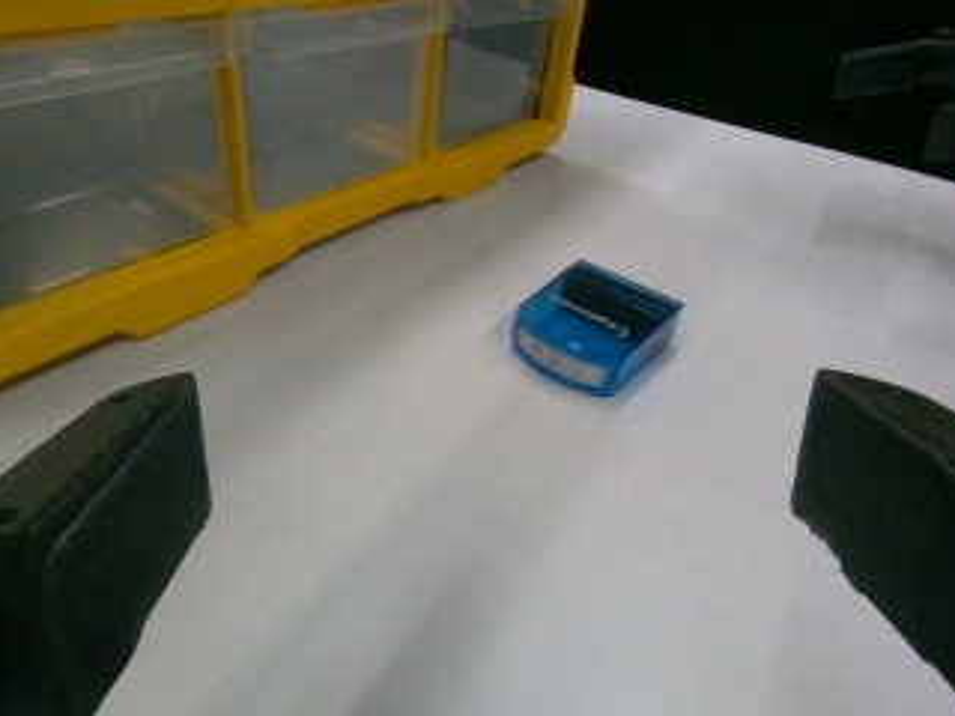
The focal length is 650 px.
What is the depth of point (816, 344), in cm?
29.1
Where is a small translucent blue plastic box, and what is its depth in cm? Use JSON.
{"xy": [595, 323], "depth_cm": 25.8}
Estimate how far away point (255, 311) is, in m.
0.27
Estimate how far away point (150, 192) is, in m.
0.24
